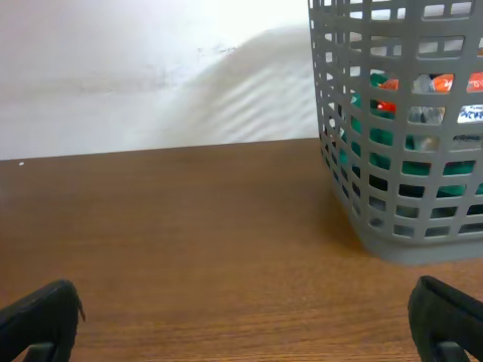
**Question:** Give the fingertip-relative position of the grey lattice container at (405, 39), gripper frame. Reply in plain English.
**Answer:** Travel 9.6 cm right, 6.3 cm up and 15.3 cm forward.

